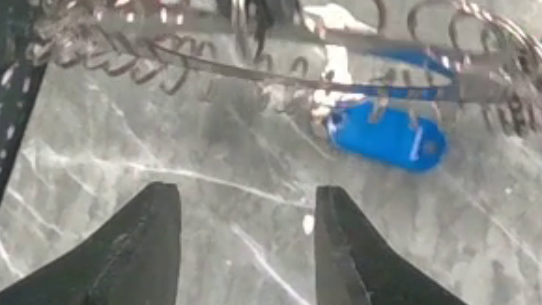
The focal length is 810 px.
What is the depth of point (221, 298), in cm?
34.5
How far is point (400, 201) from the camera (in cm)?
33.2
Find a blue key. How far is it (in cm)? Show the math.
Position in the image: (399, 141)
Edges: (331, 117), (443, 152)
Apparent size = √((443 − 331)² + (152 − 117)²) = 117 px
Physical size ≈ 4.7 cm
Depth = focal length × physical size ÷ apparent size = 810 × 4.7 ÷ 117 = 32.5 cm
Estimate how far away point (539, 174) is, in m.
0.32
